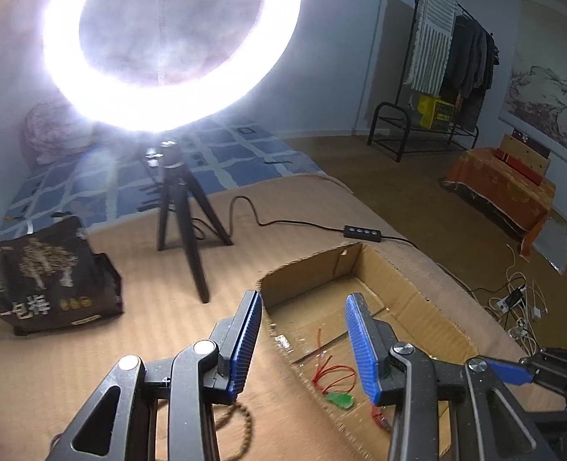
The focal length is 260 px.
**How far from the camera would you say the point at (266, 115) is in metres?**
1.59

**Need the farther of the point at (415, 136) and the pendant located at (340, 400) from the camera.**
point at (415, 136)

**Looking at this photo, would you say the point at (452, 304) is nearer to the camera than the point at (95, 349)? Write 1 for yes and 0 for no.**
0

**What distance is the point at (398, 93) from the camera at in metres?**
1.46

